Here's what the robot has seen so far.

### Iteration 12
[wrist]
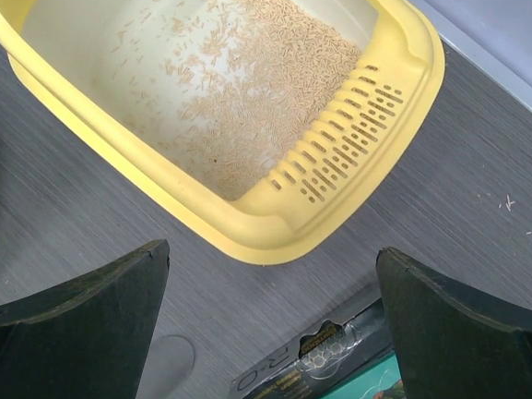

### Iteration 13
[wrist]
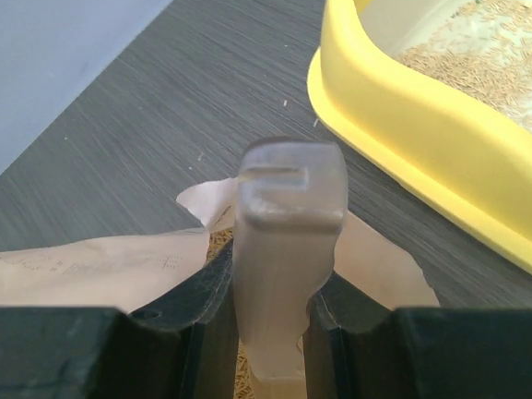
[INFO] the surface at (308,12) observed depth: 44.3 centimeters
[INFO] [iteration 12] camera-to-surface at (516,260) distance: 36.7 centimeters
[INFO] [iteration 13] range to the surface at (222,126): 41.8 centimeters
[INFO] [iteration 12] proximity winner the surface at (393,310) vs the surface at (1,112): The surface at (393,310)
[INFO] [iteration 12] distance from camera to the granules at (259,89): 40.5 centimeters
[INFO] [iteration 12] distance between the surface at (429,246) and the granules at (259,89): 25.1 centimeters
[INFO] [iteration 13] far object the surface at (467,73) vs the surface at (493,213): The surface at (467,73)
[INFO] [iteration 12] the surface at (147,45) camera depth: 42.1 centimeters
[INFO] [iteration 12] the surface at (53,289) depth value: 9.5 centimeters
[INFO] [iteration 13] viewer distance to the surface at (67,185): 46.3 centimeters
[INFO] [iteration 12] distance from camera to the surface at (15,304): 8.5 centimeters
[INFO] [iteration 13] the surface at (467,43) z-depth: 35.3 centimeters
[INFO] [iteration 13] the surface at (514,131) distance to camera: 17.1 centimeters
